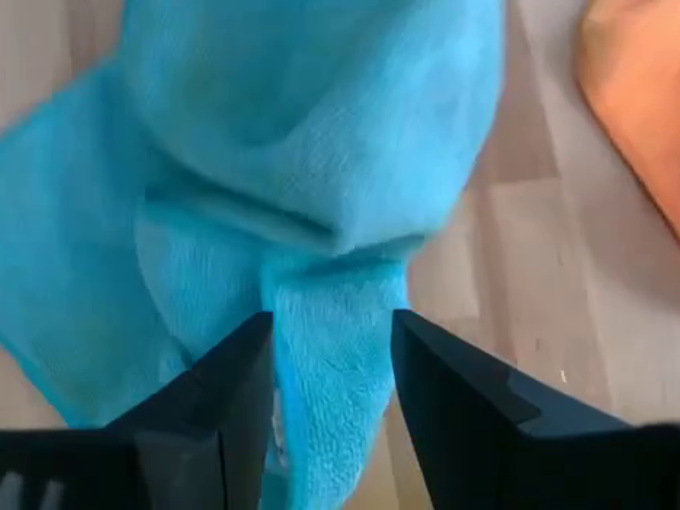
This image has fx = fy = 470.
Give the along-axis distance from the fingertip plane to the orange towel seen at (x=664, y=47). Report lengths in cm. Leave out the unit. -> 10.5
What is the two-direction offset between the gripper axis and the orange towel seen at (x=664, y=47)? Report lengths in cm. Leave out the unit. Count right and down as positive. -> [13.6, -6.6]
